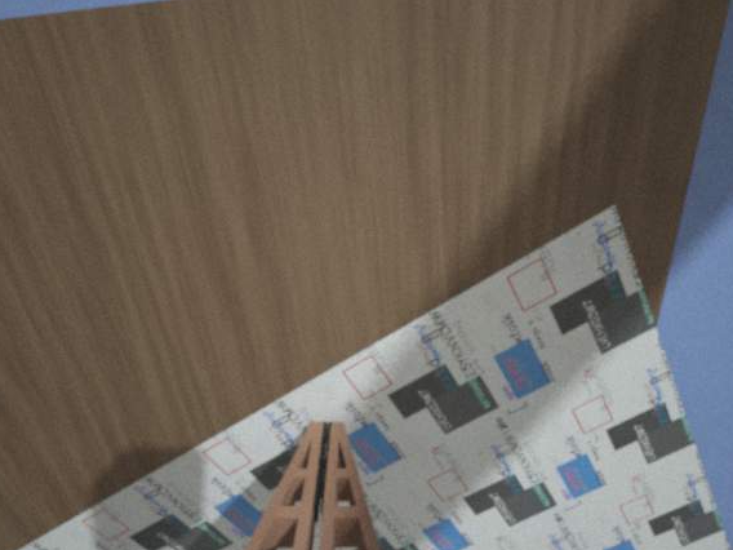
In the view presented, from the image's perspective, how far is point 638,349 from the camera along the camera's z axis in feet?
0.400

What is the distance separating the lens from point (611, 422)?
13.2 centimetres

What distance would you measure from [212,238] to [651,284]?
14.7 cm

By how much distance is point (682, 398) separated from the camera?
0.132m

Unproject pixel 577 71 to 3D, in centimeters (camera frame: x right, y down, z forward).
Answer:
(5.8, -5.5, 9.3)

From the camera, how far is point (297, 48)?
0.282 feet

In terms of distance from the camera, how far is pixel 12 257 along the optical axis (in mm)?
95

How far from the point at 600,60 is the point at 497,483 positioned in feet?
0.511

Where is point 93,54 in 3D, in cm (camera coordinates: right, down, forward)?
(-7.0, -5.6, 8.2)

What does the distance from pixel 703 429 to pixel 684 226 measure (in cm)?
9.4

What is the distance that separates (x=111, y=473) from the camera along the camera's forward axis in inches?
4.76

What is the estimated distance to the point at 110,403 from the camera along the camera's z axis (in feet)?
0.367

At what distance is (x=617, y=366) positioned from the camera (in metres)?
0.123

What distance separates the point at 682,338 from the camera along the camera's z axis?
12.4 centimetres

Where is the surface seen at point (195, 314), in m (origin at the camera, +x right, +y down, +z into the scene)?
(-0.057, 0.014, 0.105)
